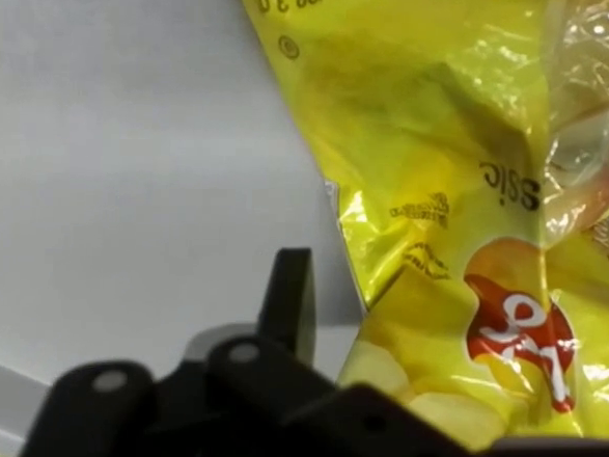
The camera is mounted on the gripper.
lens-to-spot at [549, 285] distance (centimeters) = 19.9
estimated depth of the spot at [154, 339] (centimeters) = 27.1
camera range to the spot at [580, 161] (centimeters) = 18.4
distance the spot at [562, 388] to the yellow chip bag near [461, 171] (centimeters) = 6.4
Distance (the spot at [154, 339], the spot at [562, 360]) (centimeters) = 14.0
deeper of the spot at [384, 185] and the spot at [166, 233] = spot at [166, 233]
distance between the spot at [166, 233] and the spot at [549, 285] (centimeters) = 11.9
